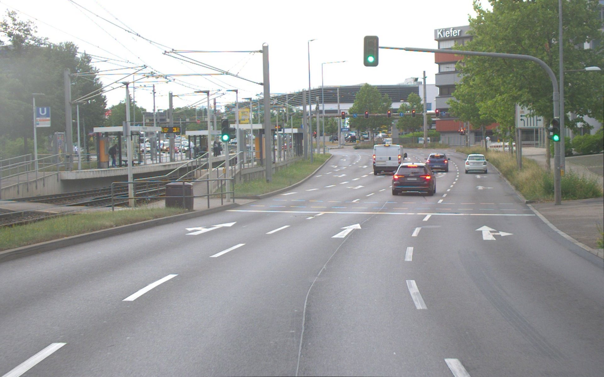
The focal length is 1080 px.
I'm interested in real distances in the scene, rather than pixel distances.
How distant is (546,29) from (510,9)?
4.44 meters

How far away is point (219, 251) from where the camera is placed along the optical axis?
767 inches

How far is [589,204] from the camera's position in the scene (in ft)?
122

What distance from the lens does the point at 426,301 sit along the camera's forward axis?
496 inches

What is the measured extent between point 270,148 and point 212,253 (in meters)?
48.8

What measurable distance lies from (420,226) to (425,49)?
11.1 m

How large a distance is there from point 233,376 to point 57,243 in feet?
39.2

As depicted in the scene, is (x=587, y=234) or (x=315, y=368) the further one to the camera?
(x=587, y=234)

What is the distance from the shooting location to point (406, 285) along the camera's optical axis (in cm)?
1416

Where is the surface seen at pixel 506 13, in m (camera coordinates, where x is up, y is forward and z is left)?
(7.63, 48.15, -9.24)

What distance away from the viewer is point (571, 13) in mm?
45365

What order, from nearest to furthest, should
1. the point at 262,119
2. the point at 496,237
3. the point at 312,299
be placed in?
1. the point at 312,299
2. the point at 496,237
3. the point at 262,119

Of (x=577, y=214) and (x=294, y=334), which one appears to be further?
(x=577, y=214)

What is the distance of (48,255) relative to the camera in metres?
18.0

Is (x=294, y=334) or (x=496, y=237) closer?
(x=294, y=334)

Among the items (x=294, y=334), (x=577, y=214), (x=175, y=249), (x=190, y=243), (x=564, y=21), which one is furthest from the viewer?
(x=564, y=21)

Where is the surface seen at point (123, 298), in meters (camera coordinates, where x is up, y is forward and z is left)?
(-1.33, 12.64, 2.07)

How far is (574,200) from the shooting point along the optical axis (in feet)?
129

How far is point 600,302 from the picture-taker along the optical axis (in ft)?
41.9

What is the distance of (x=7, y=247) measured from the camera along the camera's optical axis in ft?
57.9

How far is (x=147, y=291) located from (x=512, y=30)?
37791 millimetres

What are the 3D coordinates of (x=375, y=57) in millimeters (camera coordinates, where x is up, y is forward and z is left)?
(4342, 36929, -2600)

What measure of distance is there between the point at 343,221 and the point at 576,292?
615 inches
